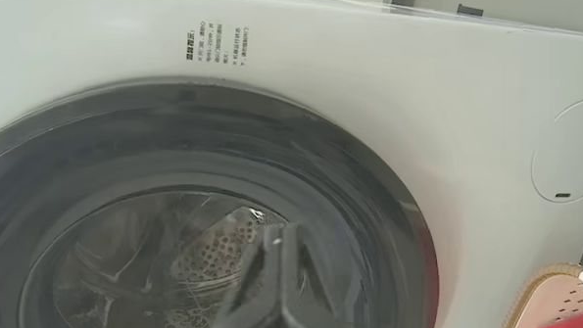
Roughly how much farther back than the surface at (156, 118) is the surface at (173, 278)?
(A) 13 centimetres (B) 7 centimetres (C) 42 centimetres (D) 23 centimetres
(A) 13 centimetres
the depth at the surface at (351, 208)?
(A) 46 centimetres (B) 32 centimetres (C) 66 centimetres
(A) 46 centimetres
What is the depth value of the surface at (406, 99)?
(A) 22 centimetres (B) 47 centimetres
(B) 47 centimetres
What's the depth to the surface at (61, 147)?
(A) 22 centimetres (B) 40 centimetres
(B) 40 centimetres
How much distance lies between the surface at (52, 197) and the surface at (156, 118), point to point?
(A) 12 centimetres (B) 7 centimetres
(A) 12 centimetres
